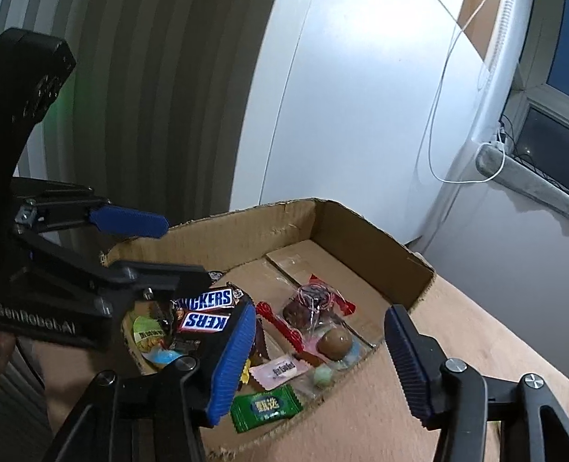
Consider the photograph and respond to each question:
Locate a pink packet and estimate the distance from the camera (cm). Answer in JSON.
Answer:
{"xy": [277, 369], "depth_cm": 18.7}

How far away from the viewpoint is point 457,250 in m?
0.69

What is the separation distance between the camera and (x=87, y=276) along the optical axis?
0.310ft

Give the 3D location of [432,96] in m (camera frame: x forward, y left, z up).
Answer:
(0.391, -0.242, 0.231)

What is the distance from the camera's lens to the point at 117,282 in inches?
3.88

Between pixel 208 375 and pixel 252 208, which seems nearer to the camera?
pixel 208 375

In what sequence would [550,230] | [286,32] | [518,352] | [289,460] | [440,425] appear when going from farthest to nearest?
1. [550,230]
2. [518,352]
3. [286,32]
4. [289,460]
5. [440,425]

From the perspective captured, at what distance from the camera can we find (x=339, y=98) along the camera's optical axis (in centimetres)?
27.7

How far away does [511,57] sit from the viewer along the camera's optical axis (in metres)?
0.54

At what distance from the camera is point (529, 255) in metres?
0.52

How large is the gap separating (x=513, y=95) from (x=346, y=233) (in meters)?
1.33

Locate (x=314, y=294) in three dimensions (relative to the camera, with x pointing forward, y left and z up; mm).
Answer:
(230, -25, -53)

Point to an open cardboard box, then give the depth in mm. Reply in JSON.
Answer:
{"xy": [364, 224], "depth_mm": 304}

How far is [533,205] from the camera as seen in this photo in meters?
0.50

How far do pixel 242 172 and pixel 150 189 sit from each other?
0.16 m

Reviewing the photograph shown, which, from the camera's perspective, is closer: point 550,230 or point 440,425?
point 440,425

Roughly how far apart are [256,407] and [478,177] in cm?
72.8

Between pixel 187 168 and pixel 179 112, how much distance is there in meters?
0.07

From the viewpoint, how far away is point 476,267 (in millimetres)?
646
